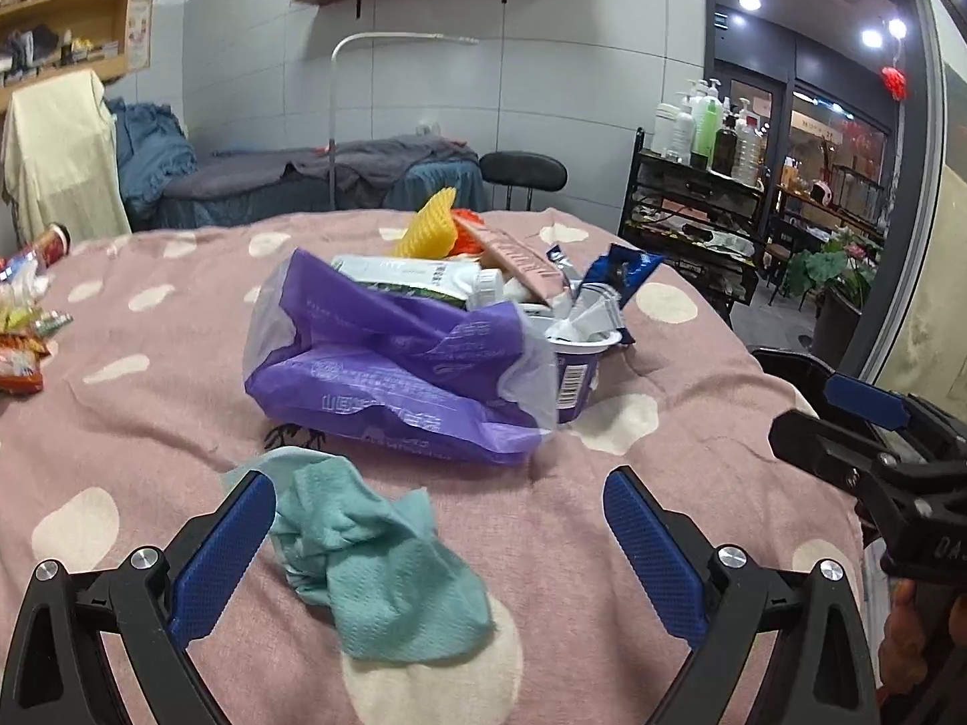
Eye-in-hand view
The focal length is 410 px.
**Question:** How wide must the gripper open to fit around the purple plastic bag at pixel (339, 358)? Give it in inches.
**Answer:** 2.9 in

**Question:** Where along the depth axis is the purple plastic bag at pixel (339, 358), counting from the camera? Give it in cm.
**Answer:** 19.6 cm

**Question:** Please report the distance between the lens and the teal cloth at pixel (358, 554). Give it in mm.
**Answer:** 128 mm

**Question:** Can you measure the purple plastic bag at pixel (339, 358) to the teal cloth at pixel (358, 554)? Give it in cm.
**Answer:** 9.8 cm

